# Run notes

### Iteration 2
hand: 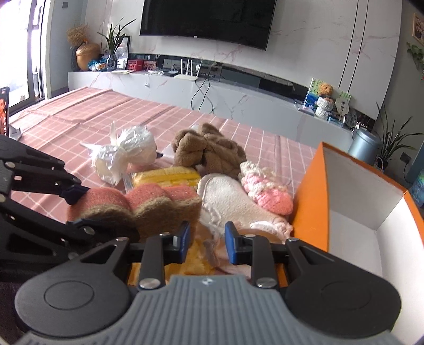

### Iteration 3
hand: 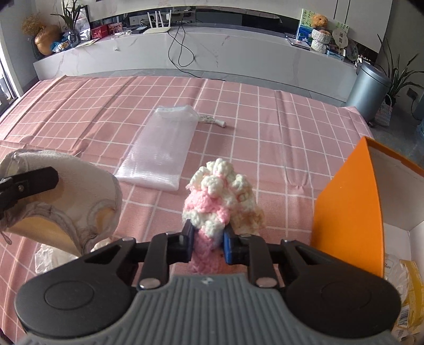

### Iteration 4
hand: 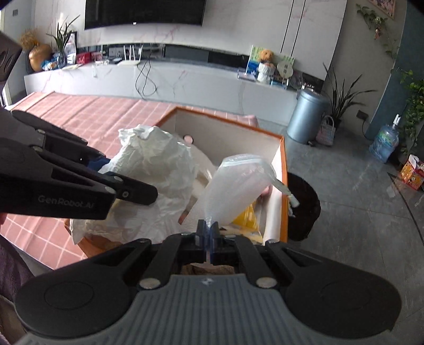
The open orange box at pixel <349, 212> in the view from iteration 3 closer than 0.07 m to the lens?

No

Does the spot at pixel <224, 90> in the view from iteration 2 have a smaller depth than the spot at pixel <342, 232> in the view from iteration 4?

No

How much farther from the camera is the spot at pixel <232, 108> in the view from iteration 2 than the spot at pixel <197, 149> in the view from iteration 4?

1.11 m

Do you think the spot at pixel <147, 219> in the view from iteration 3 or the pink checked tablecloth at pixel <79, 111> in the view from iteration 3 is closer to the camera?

The spot at pixel <147, 219> in the view from iteration 3

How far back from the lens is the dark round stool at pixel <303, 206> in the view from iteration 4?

Roughly 0.67 m

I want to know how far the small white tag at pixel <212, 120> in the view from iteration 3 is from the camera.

Roughly 0.31 m

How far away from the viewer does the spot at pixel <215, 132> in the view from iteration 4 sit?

Roughly 0.37 m

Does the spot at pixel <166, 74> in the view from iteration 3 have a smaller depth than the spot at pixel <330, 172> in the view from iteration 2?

No

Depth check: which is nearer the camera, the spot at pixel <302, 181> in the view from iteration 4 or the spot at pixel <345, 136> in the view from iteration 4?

The spot at pixel <302, 181> in the view from iteration 4

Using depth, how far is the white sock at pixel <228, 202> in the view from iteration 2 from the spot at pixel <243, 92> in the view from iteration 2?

Roughly 1.40 m

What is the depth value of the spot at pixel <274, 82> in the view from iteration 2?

Roughly 1.50 m

